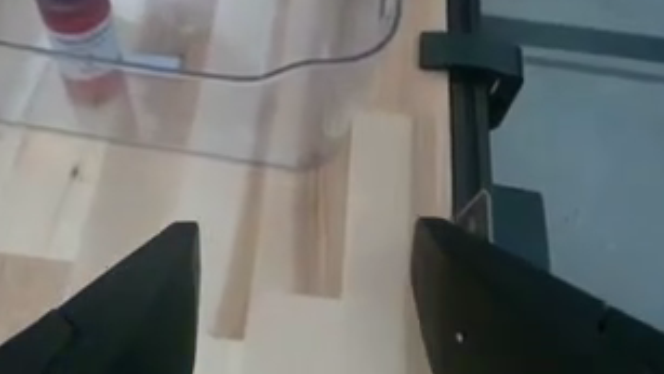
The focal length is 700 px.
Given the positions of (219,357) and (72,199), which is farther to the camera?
(72,199)

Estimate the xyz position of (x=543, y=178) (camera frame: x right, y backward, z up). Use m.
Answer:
(0.407, -1.421, 0.020)

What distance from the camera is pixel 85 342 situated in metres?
0.065

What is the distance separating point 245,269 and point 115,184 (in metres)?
0.082

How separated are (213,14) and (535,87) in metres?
1.218

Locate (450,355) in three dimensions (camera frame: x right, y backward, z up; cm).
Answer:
(1.5, -9.6, -2.2)

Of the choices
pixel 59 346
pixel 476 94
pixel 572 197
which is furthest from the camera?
pixel 572 197

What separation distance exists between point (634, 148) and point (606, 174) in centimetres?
9.8

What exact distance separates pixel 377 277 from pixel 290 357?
0.059 m

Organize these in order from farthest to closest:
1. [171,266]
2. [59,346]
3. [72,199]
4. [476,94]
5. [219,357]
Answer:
[476,94]
[72,199]
[219,357]
[171,266]
[59,346]

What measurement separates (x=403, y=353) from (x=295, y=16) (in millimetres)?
210

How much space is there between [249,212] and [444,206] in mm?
102

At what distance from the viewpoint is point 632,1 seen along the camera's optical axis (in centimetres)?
168.7

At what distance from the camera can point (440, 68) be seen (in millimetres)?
417

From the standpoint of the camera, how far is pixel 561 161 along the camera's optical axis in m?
1.445

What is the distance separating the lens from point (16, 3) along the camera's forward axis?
1.330ft

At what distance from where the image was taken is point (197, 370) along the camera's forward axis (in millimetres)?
321

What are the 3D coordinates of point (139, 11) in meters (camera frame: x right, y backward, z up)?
(-0.118, -0.414, 0.107)

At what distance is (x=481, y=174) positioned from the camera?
15.23 inches

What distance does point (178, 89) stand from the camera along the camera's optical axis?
0.313 m

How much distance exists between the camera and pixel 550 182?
1417 mm

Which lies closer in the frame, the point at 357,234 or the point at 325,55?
the point at 357,234

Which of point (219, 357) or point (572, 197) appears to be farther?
point (572, 197)
